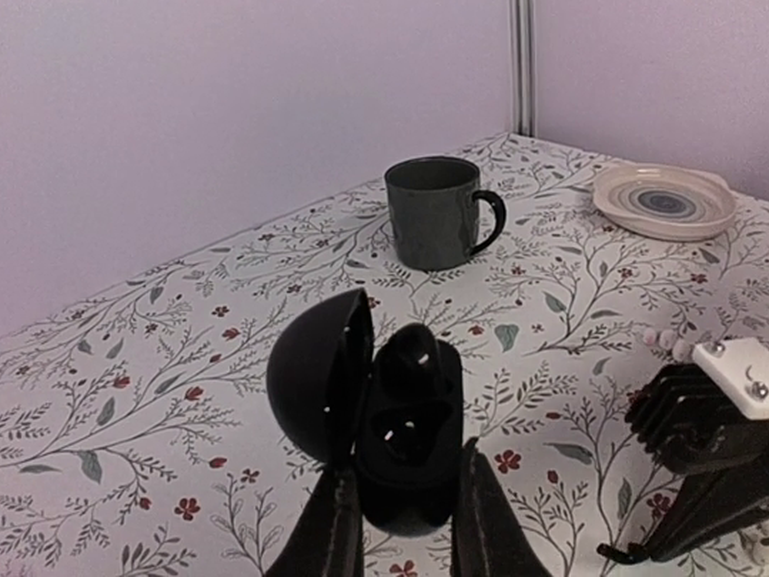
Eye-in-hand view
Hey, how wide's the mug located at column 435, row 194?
Somewhere near 4.3 inches.
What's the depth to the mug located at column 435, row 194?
About 16.4 inches from the camera.
